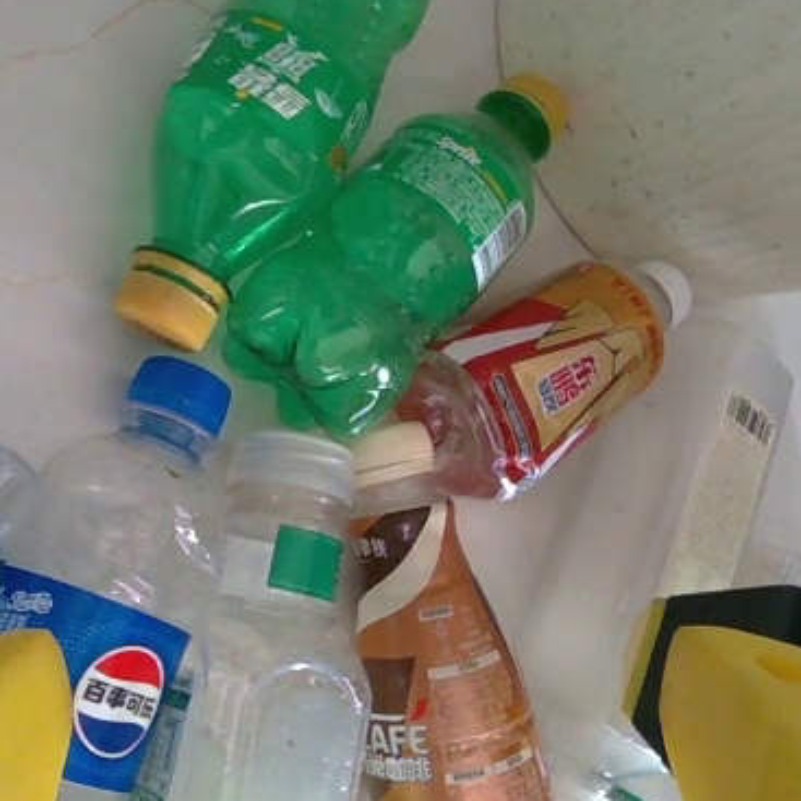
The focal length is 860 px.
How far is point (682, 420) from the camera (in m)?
0.336
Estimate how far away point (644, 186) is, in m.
0.336
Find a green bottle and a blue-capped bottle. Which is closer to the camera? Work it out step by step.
Green bottle: at (269, 103), depth: about 24.9 cm
Blue-capped bottle: at (114, 568), depth: about 21.8 cm
Comparison: 21.8 < 24.9
Closer to the camera: blue-capped bottle
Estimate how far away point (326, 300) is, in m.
0.259
